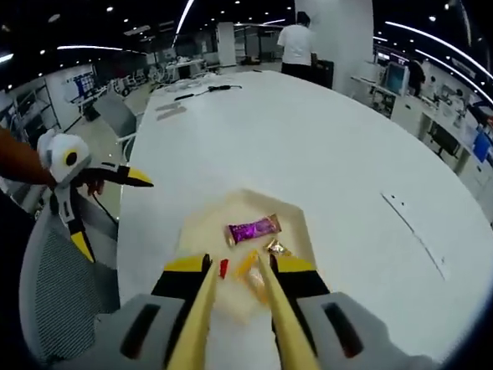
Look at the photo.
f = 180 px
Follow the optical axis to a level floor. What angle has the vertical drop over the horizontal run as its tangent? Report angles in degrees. 45
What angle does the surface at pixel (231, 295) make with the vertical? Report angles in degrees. 88
